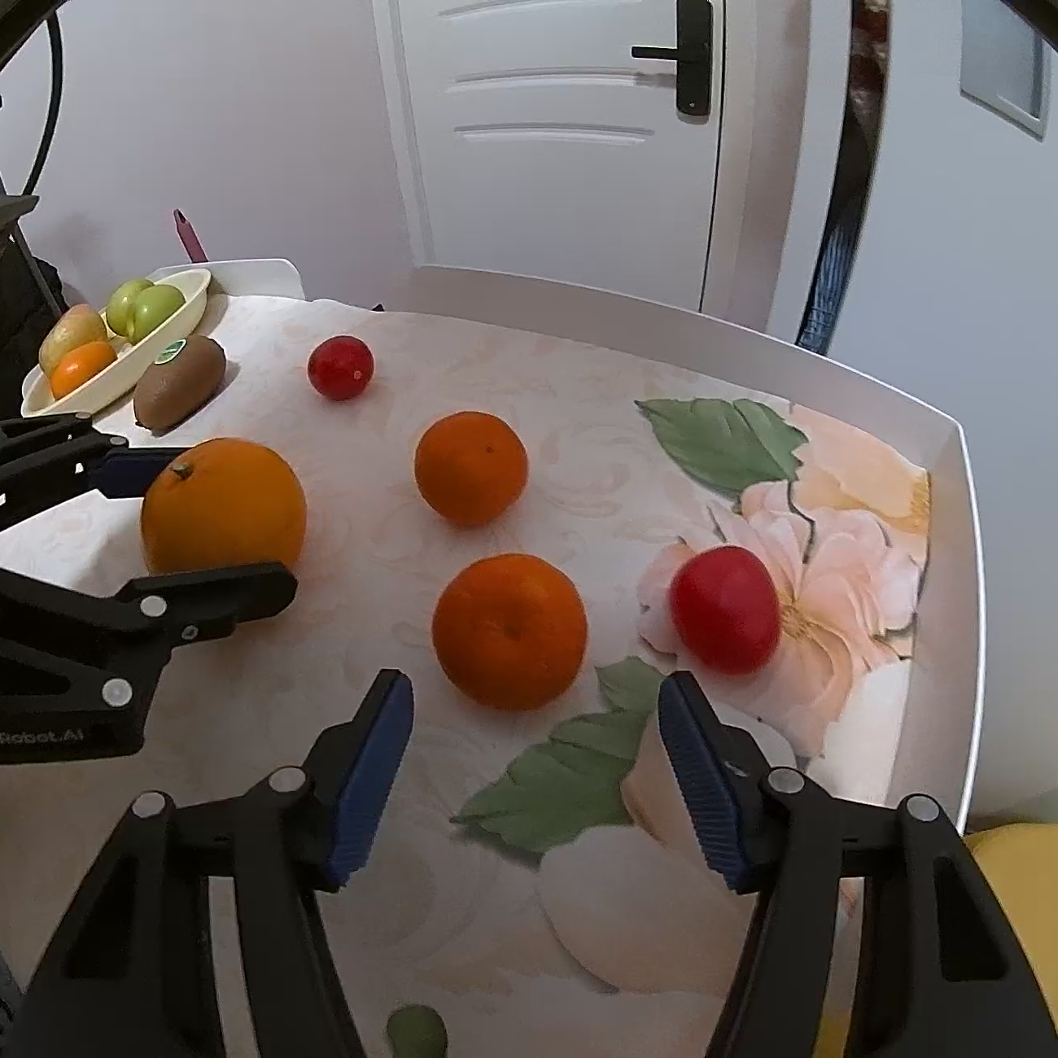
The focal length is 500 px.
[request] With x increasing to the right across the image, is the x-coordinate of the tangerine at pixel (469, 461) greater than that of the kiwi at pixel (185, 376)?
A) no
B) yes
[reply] B)
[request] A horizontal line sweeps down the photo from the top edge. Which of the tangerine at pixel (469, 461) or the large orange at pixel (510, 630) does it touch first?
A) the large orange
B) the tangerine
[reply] B)
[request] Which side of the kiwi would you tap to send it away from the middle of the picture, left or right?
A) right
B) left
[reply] A)
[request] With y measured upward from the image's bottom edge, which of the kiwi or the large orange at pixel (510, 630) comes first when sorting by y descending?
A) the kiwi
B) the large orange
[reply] A)
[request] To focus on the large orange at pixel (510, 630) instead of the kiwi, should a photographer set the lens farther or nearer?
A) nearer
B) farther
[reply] A)
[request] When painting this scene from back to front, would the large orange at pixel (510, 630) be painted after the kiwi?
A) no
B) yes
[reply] B)
